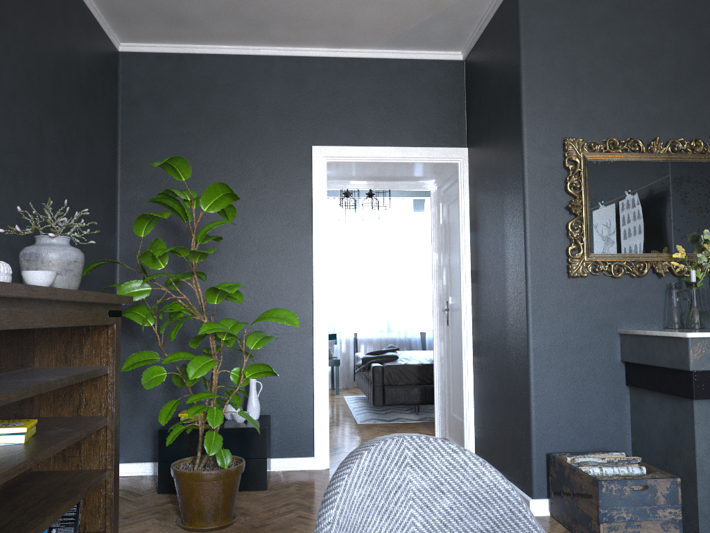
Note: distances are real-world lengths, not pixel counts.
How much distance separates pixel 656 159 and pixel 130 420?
3.69 metres

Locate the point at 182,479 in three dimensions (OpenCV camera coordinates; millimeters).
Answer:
(-854, 1005, 3047)

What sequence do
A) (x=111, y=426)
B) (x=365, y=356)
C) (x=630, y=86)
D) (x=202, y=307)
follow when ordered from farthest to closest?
(x=365, y=356) > (x=630, y=86) > (x=202, y=307) > (x=111, y=426)

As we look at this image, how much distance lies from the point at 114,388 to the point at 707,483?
2.73m

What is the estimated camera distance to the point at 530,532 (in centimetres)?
123

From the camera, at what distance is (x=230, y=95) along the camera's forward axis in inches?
174

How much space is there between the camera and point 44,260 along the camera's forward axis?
7.96 ft

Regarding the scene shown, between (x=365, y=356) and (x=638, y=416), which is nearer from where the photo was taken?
(x=638, y=416)

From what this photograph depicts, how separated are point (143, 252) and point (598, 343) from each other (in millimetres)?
2424

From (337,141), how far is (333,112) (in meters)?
0.21

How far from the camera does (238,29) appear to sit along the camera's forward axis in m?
4.16

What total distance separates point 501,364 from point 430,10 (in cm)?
228

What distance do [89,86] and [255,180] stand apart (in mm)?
1209

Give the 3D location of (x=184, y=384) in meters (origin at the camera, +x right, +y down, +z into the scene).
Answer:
(-0.99, 0.63, 3.57)

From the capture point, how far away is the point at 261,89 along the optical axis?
174 inches

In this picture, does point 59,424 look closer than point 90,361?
Yes

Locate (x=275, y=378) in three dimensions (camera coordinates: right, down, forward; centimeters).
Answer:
(-56, 72, 431)

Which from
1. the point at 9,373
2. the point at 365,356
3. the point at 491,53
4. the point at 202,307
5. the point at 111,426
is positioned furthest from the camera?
the point at 365,356

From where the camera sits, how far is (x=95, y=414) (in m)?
2.85

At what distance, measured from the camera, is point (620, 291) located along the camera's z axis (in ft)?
11.1

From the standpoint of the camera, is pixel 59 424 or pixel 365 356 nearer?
pixel 59 424

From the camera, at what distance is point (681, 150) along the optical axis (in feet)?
11.4

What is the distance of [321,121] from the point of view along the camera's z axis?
175 inches
